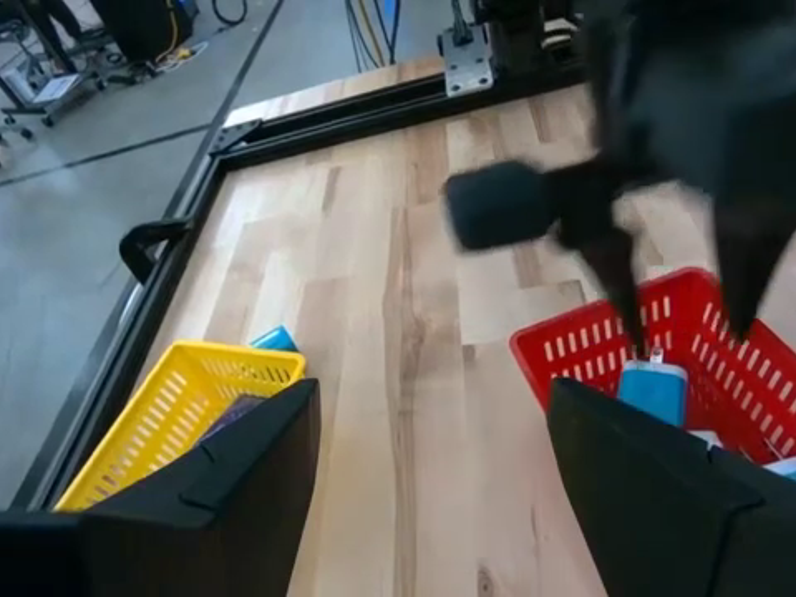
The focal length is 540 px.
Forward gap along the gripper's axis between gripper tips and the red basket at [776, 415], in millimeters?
Approximately 118 mm
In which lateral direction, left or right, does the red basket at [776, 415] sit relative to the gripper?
Right
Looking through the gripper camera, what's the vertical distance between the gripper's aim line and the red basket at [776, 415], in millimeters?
77 mm down
